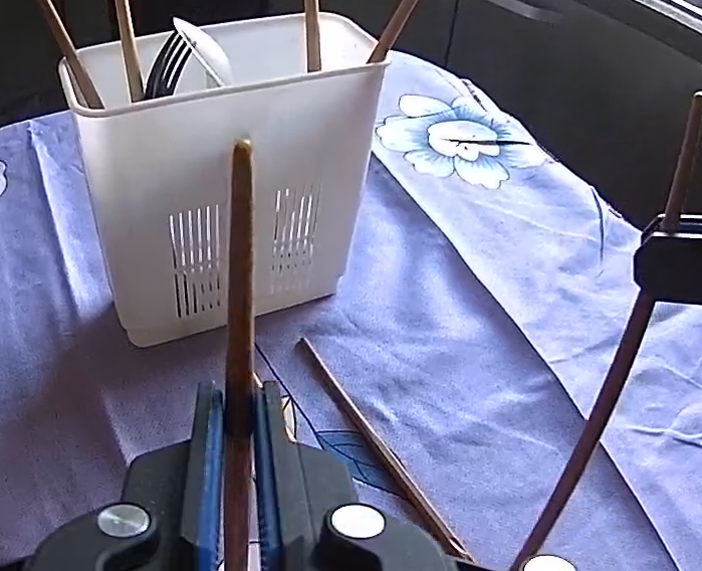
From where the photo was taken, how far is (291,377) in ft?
1.102

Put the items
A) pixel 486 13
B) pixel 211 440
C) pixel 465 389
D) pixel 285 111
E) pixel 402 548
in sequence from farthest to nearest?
pixel 486 13
pixel 465 389
pixel 285 111
pixel 211 440
pixel 402 548

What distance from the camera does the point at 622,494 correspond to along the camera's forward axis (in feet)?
1.016

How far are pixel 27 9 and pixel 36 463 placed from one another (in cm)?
172.0

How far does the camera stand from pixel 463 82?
2.003 ft

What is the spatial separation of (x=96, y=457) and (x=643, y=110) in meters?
0.778

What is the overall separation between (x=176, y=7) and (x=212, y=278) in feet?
3.982

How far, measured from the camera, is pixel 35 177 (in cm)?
41.9

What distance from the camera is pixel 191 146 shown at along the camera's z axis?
24.6cm

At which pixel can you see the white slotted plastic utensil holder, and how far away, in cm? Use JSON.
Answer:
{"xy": [160, 170], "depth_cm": 24.8}

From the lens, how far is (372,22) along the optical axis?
983 millimetres

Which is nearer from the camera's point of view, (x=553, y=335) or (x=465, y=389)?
(x=465, y=389)

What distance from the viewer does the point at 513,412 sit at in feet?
1.114

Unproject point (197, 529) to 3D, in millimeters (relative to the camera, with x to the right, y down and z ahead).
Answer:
(-20, 34, 80)

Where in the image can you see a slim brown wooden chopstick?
[238, 287]

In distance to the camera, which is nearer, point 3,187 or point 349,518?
point 349,518

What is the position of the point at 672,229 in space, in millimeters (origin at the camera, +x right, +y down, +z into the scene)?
(90, -14, 155)

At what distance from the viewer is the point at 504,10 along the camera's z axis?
814 mm

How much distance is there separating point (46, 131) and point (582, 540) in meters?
0.489
